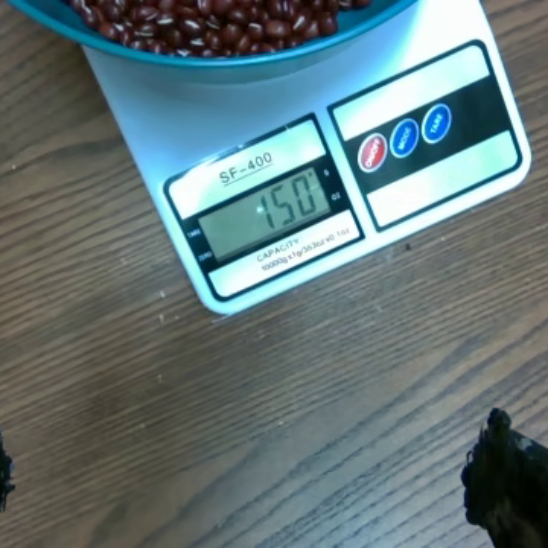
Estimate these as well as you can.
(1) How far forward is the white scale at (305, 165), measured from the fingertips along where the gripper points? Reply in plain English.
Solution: That'd be 13.1 cm.
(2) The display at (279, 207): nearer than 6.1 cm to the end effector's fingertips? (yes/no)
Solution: No
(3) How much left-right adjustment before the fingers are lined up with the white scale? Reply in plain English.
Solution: 2.4 cm to the right, more or less.
